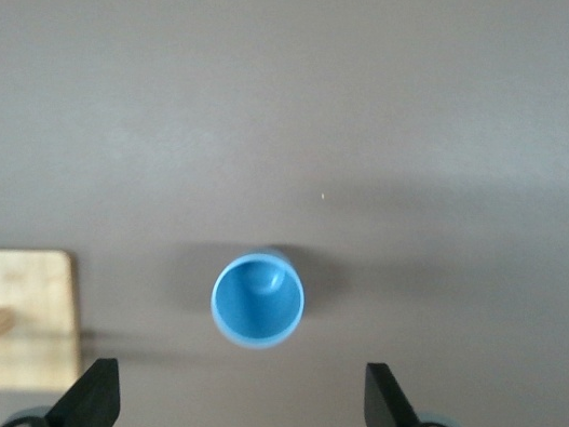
Q: Find the depth of the cup.
A: 43.9 cm
Q: Figure out whether the surface at [64, 413] or the surface at [429, 202] is nearer the camera.
A: the surface at [64, 413]
Q: In this picture, how far from the camera is the surface at [103, 337]?
A: 45.5 cm
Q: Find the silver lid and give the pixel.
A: not visible
